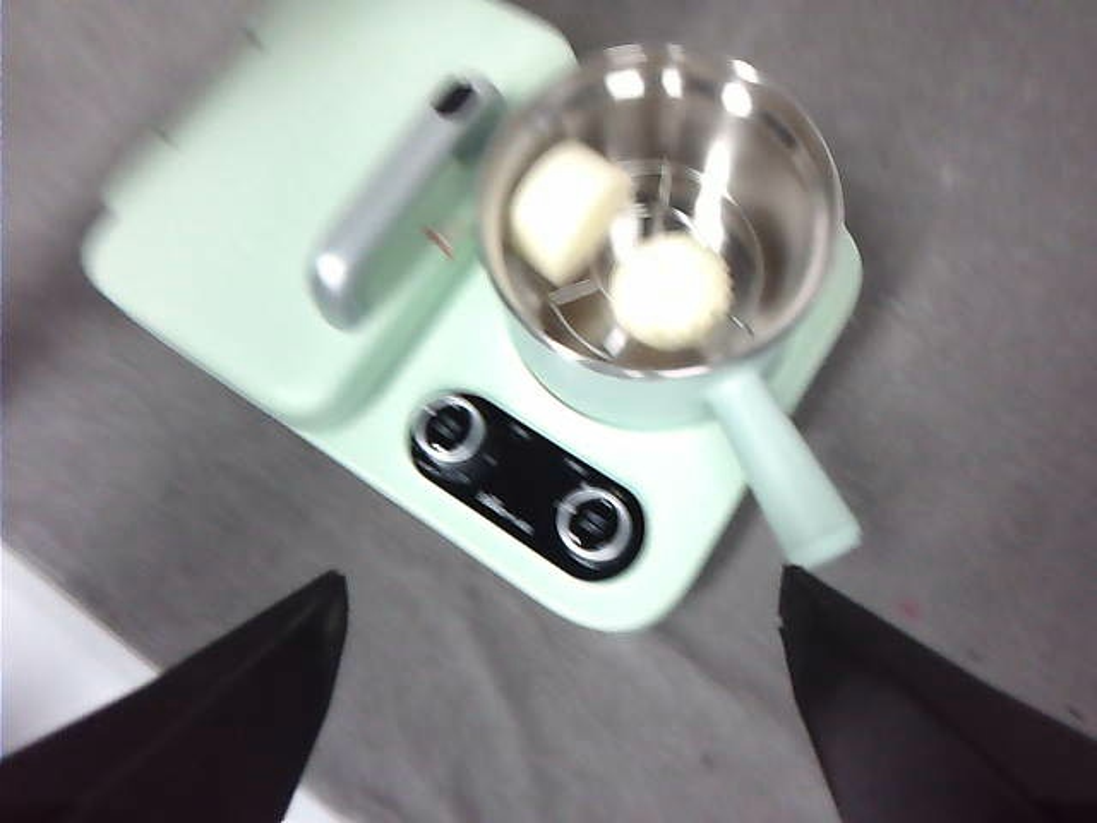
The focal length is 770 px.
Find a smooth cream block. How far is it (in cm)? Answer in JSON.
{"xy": [568, 208], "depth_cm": 34.9}
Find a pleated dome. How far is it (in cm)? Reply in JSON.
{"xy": [671, 290], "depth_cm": 34.1}
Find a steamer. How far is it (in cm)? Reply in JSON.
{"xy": [660, 215], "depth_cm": 38.2}
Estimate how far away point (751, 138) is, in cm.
33.8
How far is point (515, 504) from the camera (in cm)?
38.2
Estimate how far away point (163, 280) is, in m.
0.393
